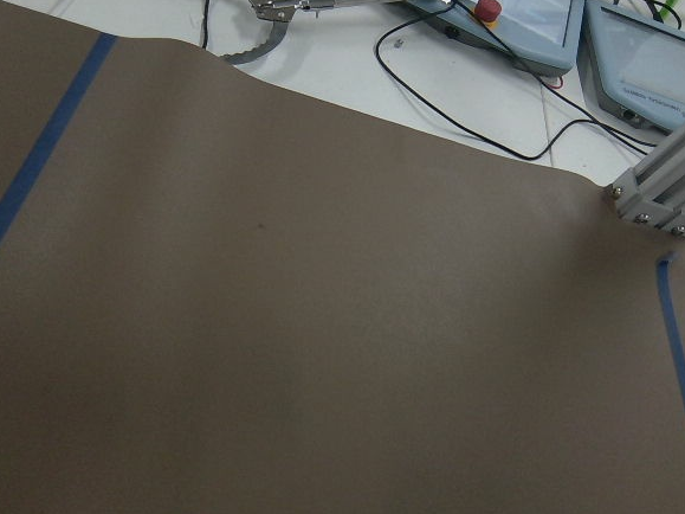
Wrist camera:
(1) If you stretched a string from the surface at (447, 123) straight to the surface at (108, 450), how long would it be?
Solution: 457 millimeters
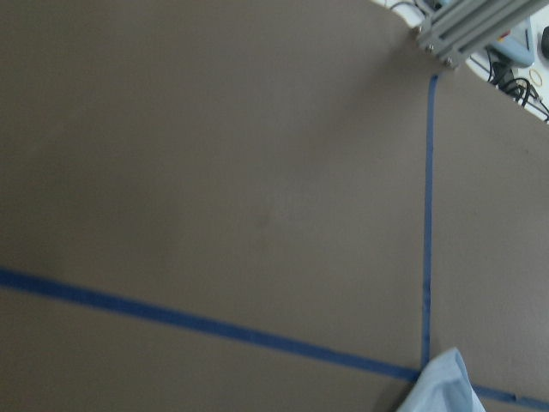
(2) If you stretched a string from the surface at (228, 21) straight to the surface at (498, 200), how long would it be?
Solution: 359 millimeters
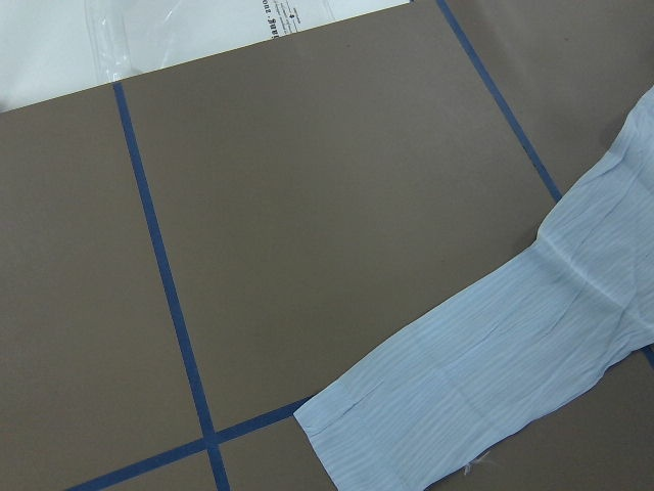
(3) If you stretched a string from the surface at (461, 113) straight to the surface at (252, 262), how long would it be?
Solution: 285 millimeters
